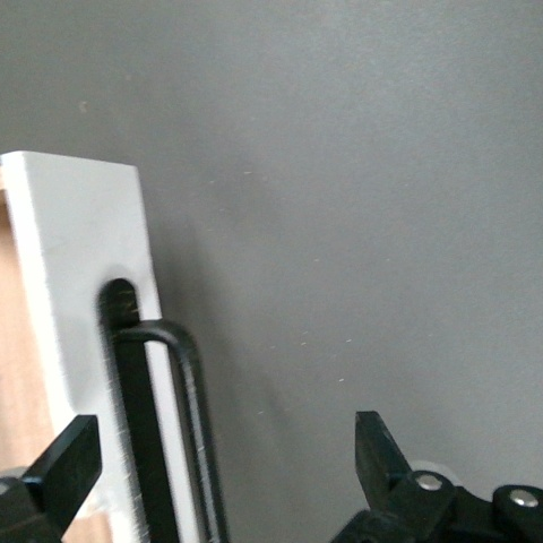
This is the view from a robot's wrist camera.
how far left or right do the fingers have to go to be in line with the long black bar handle
Use cm.

left: 3.2

How far to go forward till I'm level with the long black bar handle in cm?

3.1

Tell me the up/down offset of the long black bar handle relative to the end effector's line of sight in the wrist image. Use cm.

up: 3.6

